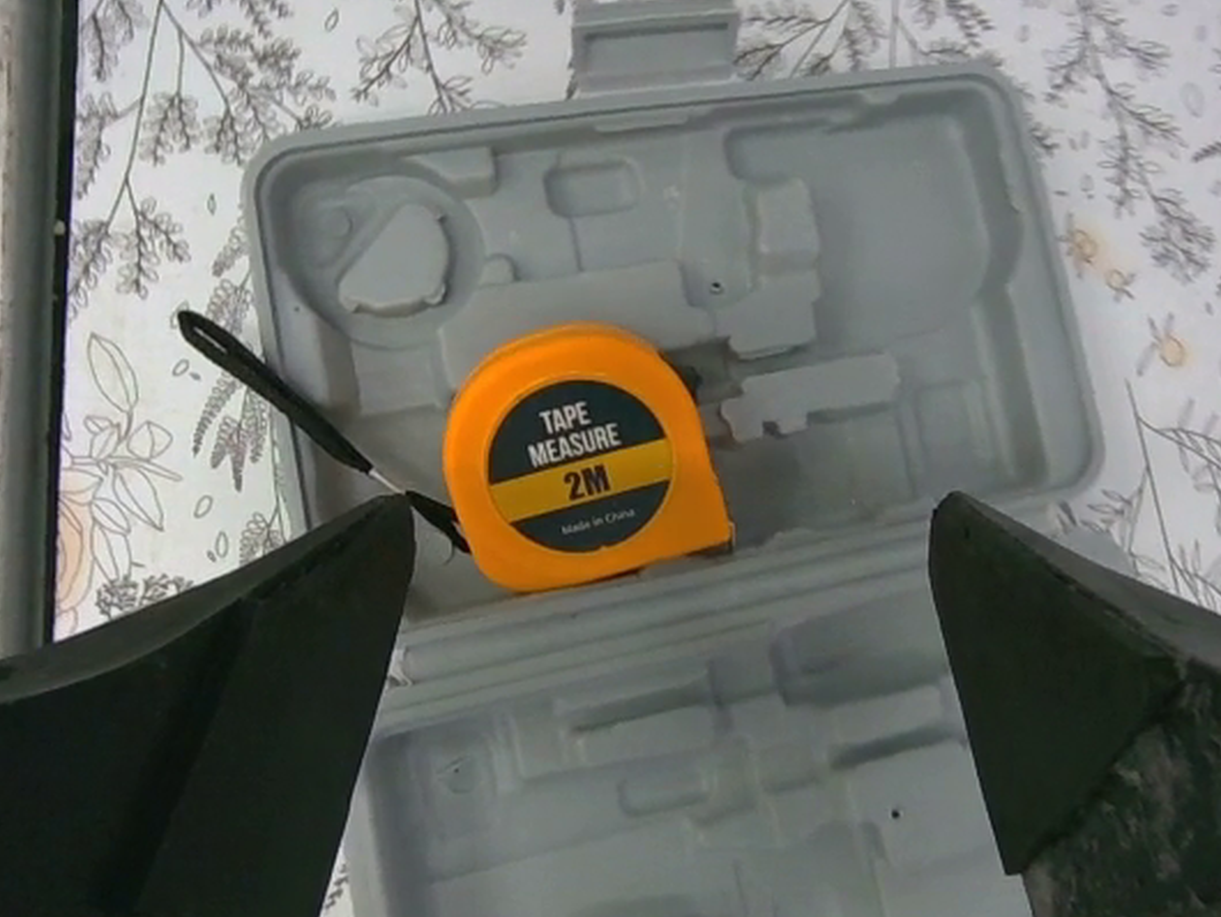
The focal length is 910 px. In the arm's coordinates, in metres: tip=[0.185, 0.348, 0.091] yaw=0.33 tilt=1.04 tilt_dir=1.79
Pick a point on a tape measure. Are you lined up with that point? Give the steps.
Tape measure: pixel (579, 473)
Spot straight below the gripper: (627, 524)
Error right in the image: about -0.011 m
Error up in the image: about 0.011 m
Image right, in the arm's axes = (cos(yaw), sin(yaw)) = (cos(0.33), sin(0.33)) = (0.946, 0.324)
Image up, in the arm's axes = (-sin(yaw), cos(yaw)) = (-0.324, 0.946)
Move = error right * image right + error up * image up = -0.011 * (0.946, 0.324) + 0.011 * (-0.324, 0.946) = (-0.014, 0.007) m
New position = tip + move = (0.185, 0.348) + (-0.014, 0.007) = (0.171, 0.355) m
Length of the move = sqrt((-0.014)^2 + 0.007^2) = 0.016 m
Lined up (within 0.02 m)? 0.016 < 0.02, so yes
